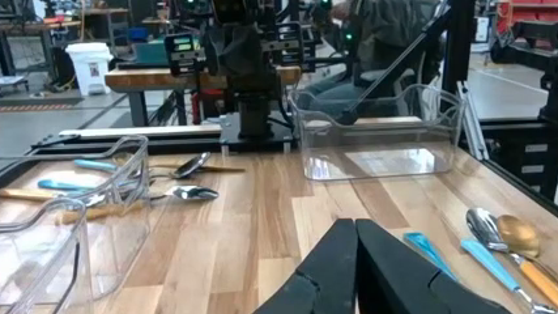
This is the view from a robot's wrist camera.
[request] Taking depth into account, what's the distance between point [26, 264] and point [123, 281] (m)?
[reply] 0.113 meters
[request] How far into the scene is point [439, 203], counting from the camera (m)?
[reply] 0.532 meters
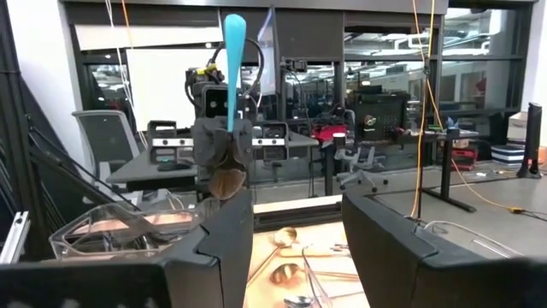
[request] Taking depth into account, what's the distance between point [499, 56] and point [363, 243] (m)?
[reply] 5.523 meters
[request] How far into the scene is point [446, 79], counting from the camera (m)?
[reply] 4.090 meters
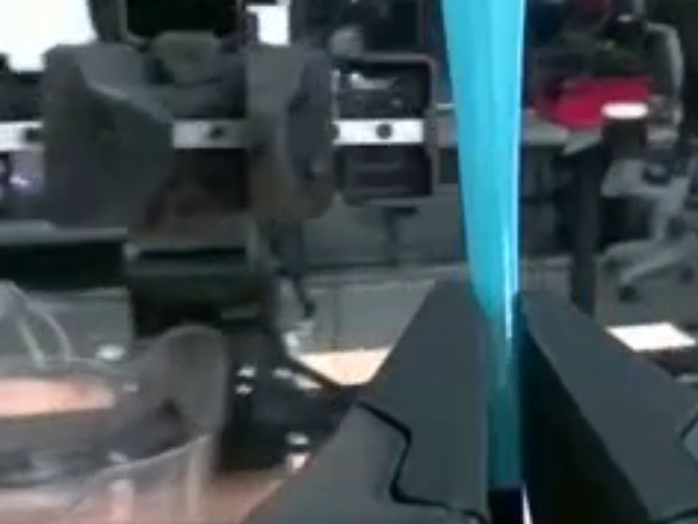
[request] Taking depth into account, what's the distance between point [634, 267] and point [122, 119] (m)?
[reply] 3.360 meters
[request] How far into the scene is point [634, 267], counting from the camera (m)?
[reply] 3.464 meters
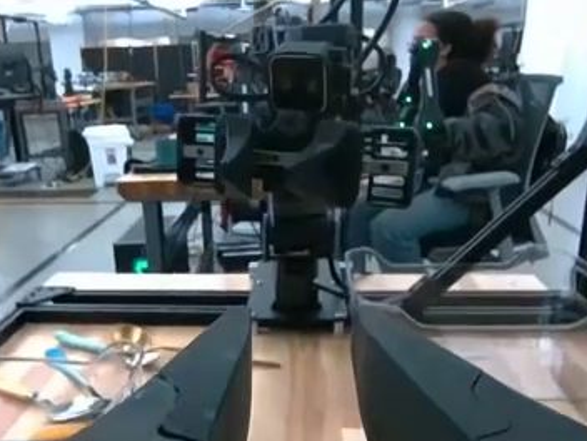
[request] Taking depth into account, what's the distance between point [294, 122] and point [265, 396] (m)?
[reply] 0.283 meters
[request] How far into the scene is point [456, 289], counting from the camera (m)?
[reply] 0.709 meters
